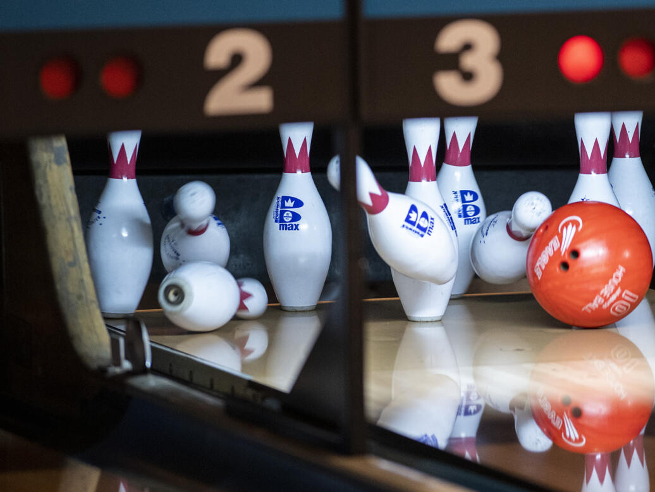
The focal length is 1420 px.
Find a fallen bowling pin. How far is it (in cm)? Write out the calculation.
Location: (403, 228)
Endpoints: (333, 158), (451, 278)
Size in the image = √((451 - 333)² + (278 - 158)²) = 168 px
True size ≈ 28.1 cm
Distance from the camera = focal length × true size / size in the image = 1420 × 28.1 / 168 = 237.5 cm
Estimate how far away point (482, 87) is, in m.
1.663
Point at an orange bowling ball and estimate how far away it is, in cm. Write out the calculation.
Location: (589, 264)
Endpoints: (553, 316), (624, 213)
Size in the image = √((624 - 553)² + (316 - 213)²) = 125 px
True size ≈ 21.9 cm
Distance from the camera = focal length × true size / size in the image = 1420 × 21.9 / 125 = 248.8 cm
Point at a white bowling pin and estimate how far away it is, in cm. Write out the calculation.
Location: (428, 193)
Endpoints: (423, 118), (425, 320)
Size in the image = √((425 - 423)² + (320 - 118)²) = 202 px
True size ≈ 37.1 cm
Distance from the camera = focal length × true size / size in the image = 1420 × 37.1 / 202 = 260.8 cm
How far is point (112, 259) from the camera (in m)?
2.556
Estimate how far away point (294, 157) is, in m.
2.663
